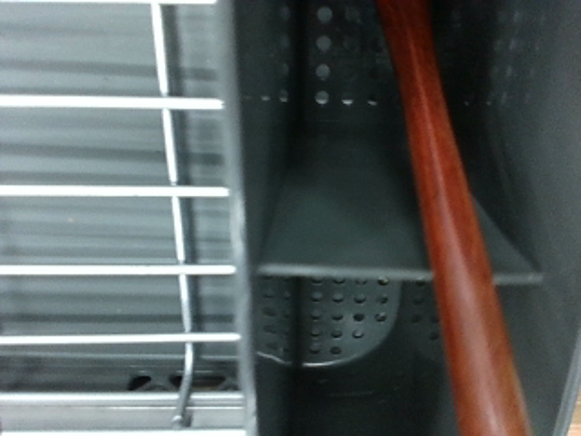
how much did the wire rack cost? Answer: Can't tell the rack's price from a photo.
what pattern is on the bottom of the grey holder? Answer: rows of small round holes
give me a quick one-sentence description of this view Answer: A reddish-brown wooden handle rests in a dark grey divided holder with perforated sections, next to a rack of metal wires.
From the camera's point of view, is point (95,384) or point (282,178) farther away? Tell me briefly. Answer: Point (95,384), by depth.
